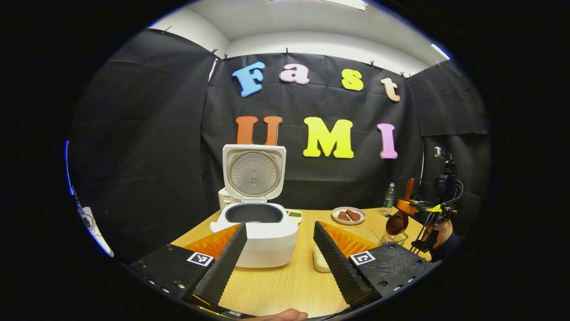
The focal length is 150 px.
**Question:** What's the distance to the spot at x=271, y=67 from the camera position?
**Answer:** approximately 0.810 metres

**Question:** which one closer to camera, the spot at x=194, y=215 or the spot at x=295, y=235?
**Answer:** the spot at x=295, y=235

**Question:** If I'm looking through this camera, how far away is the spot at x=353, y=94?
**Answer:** approximately 0.796 metres

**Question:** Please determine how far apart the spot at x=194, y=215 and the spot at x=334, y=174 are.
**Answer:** approximately 0.946 metres

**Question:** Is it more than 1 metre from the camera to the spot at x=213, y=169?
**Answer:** no

